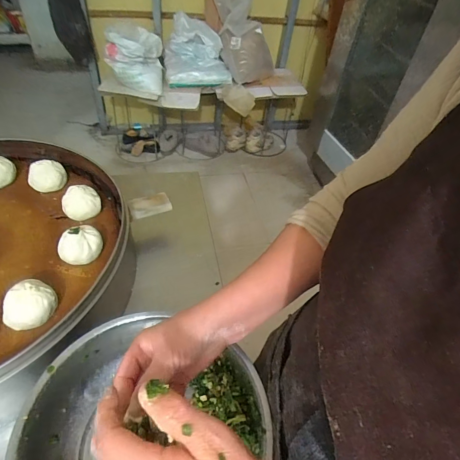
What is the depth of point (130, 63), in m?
1.564
